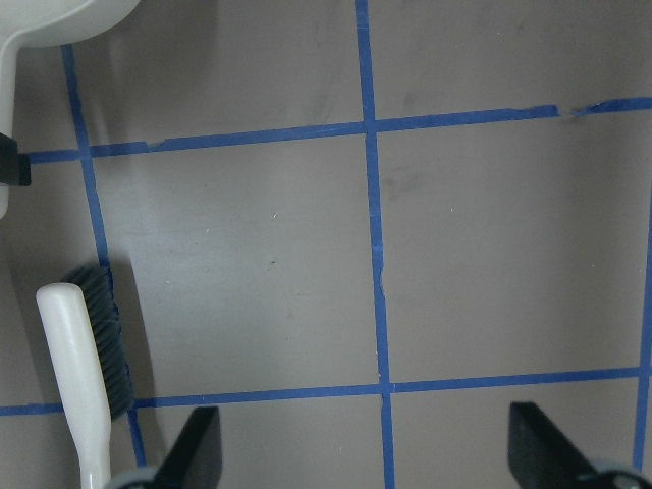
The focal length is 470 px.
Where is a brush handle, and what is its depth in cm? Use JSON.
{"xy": [62, 306], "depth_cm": 37.4}
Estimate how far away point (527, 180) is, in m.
0.401
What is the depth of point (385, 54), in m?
0.381
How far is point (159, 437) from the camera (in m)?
0.465
